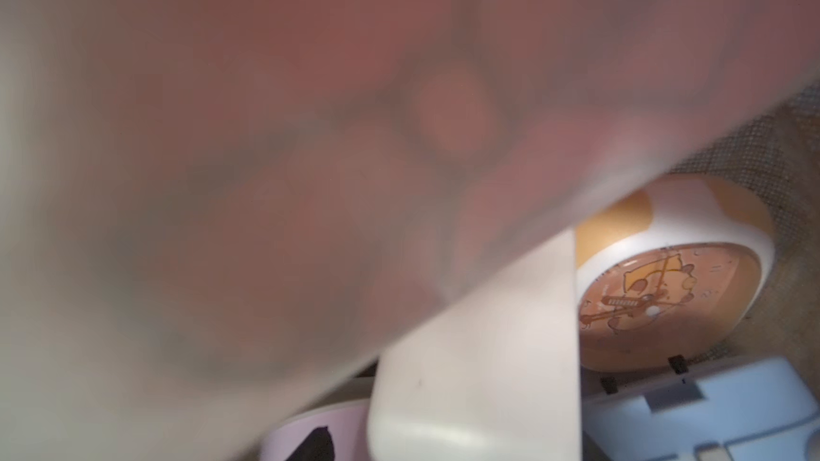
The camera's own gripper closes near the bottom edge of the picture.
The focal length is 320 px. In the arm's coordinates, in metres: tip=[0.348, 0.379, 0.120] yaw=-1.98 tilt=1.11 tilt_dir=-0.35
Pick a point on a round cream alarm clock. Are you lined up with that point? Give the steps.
Round cream alarm clock: pixel (674, 255)
Spot straight below the gripper: (451, 460)
Offset right in the image ≈ 0.095 m
Offset up in the image ≈ 0.073 m
Image right, in the arm's axes = (cos(yaw), sin(yaw)) = (cos(-1.98), sin(-1.98)) = (-0.398, -0.917)
Image up, in the arm's axes = (-sin(yaw), cos(yaw)) = (0.917, -0.398)
Move = offset right × image right + offset up × image up = 0.095 × (-0.398, -0.917) + 0.073 × (0.917, -0.398) = (0.029, -0.116) m
Goal = tip + move = (0.348, 0.379) + (0.029, -0.116) = (0.377, 0.263) m
Length of the move = √(0.029² + (-0.116)²) = 0.120 m
Lined up (within 0.02 m)? 0.120 ≥ 0.02, so no
